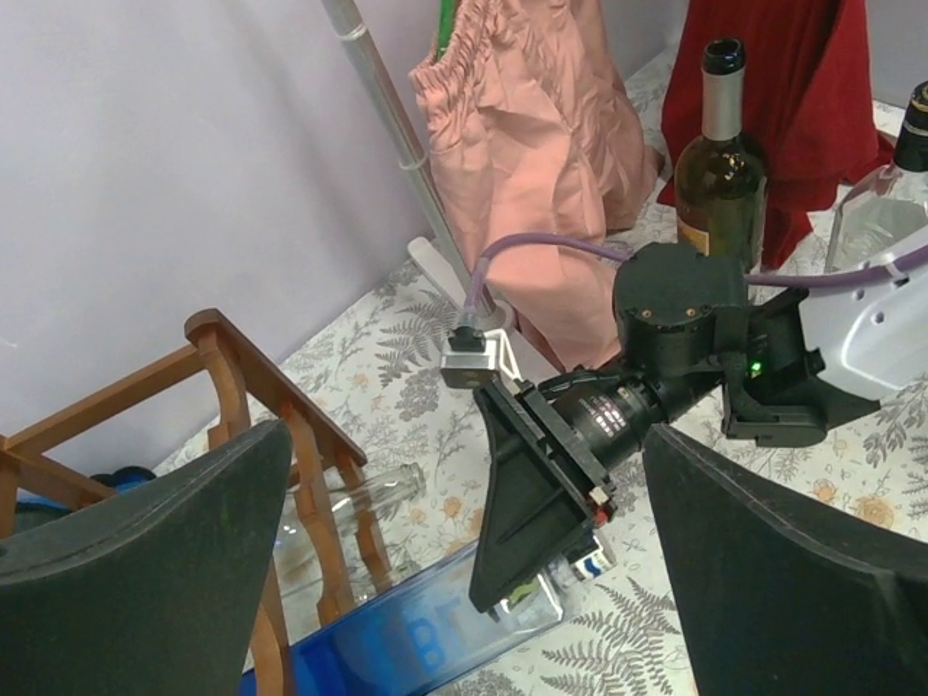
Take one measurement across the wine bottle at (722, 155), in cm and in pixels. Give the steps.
Physical span ≈ 6.1 cm
Opposite edges: (682, 155), (761, 155)
Span in the image = 761 − 682 = 79 px
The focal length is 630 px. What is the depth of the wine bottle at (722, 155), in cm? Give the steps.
Distance = focal length × physical span / span in the image = 630 × 6.1 / 79 = 48.6 cm
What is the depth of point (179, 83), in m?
0.559
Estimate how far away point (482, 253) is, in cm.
43.6
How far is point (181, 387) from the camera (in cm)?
73.8
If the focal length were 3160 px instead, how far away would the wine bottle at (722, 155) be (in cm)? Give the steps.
Distance = focal length × physical span / span in the image = 3160 × 6.1 / 79 = 244.0 cm
